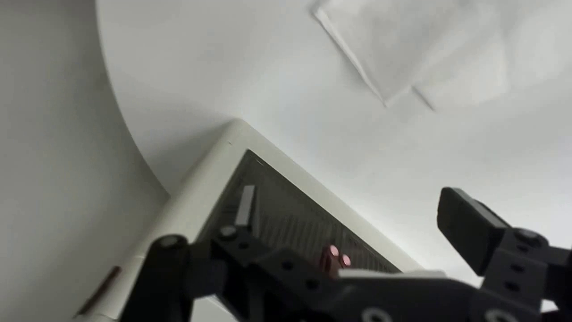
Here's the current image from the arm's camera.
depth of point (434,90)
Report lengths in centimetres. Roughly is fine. ~41cm
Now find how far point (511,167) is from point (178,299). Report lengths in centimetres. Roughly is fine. ~49cm
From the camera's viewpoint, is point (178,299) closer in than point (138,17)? yes
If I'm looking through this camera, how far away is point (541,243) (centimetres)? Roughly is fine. ~11cm
